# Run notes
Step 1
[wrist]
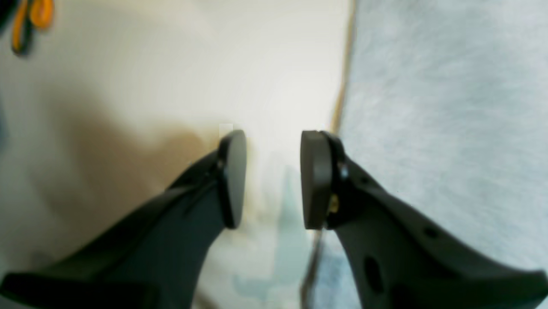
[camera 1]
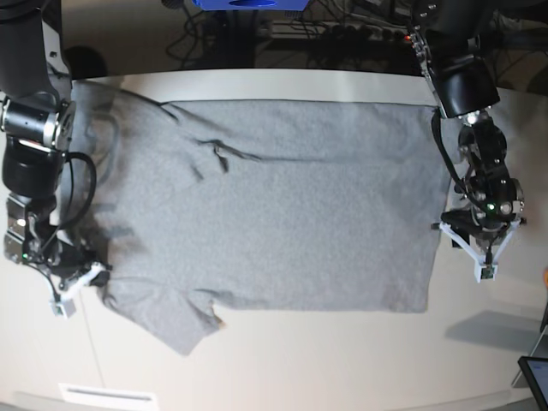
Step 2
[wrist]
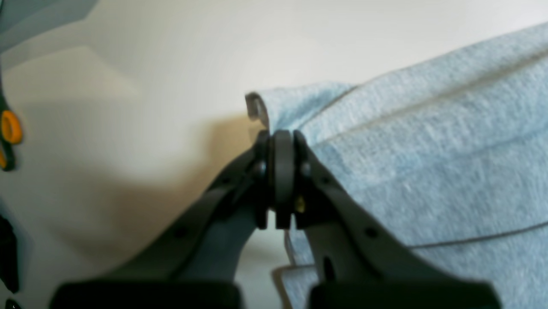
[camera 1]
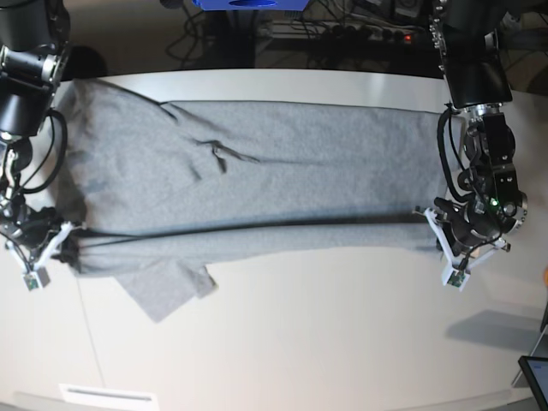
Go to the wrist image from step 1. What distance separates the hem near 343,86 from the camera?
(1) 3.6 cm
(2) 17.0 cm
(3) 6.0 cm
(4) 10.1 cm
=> 2
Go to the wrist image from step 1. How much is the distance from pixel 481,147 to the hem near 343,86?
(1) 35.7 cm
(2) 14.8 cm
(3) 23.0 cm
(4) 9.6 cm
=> 4
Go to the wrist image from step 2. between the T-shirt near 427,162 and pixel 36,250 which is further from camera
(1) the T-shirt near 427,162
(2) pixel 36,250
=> 2
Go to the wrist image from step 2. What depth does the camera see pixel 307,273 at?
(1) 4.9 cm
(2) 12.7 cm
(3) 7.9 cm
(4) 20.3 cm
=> 4
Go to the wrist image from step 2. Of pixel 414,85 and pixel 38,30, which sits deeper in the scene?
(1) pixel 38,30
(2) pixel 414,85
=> 1
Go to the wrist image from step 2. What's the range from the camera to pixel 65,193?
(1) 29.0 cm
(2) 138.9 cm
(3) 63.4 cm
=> 1
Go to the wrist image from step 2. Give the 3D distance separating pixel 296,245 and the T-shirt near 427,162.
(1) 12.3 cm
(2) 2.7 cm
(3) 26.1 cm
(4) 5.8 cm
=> 1
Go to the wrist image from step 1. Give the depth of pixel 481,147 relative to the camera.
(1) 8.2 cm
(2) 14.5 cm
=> 2
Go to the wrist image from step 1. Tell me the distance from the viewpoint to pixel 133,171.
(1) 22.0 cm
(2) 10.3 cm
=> 1
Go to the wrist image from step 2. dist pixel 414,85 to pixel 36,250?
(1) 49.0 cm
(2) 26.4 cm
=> 1
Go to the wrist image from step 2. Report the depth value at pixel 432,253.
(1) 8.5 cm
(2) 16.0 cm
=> 2
